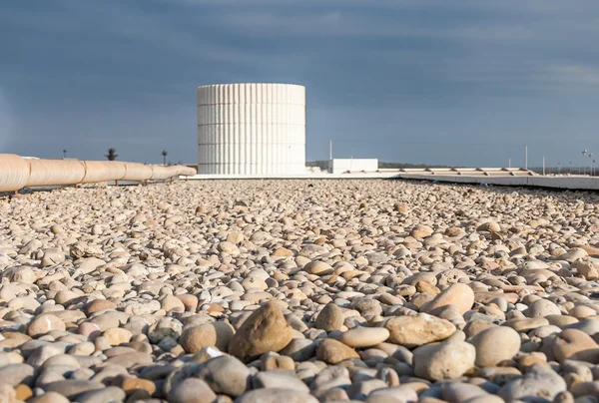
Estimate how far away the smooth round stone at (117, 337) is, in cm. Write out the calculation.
Endpoints: (102, 336), (132, 334)
True size ~ 12.1 cm
Size in pixels = sqrt((132 - 102)**2 + (336 - 334)**2) = 30 px
Focal length ~ 660 px
Depth = focal length * true size / size in pixels = 660 * 12.1 / 30 = 266.2 cm
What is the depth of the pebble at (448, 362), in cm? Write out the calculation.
Endpoints: (413, 365), (476, 355)
True size ~ 20.9 cm
Size in pixels = sqrt((476 - 413)**2 + (365 - 355)**2) = 64 px
Depth = focal length * true size / size in pixels = 660 * 20.9 / 64 = 215.5 cm
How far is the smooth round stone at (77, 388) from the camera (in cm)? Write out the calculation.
Endpoints: (43, 388), (103, 387)
True size ~ 18.2 cm
Size in pixels = sqrt((103 - 43)**2 + (388 - 387)**2) = 60 px
Depth = focal length * true size / size in pixels = 660 * 18.2 / 60 = 200.2 cm
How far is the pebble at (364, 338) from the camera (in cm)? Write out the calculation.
Endpoints: (339, 337), (389, 337)
True size ~ 18.6 cm
Size in pixels = 389 - 339 = 50 px
Depth = focal length * true size / size in pixels = 660 * 18.6 / 50 = 245.5 cm
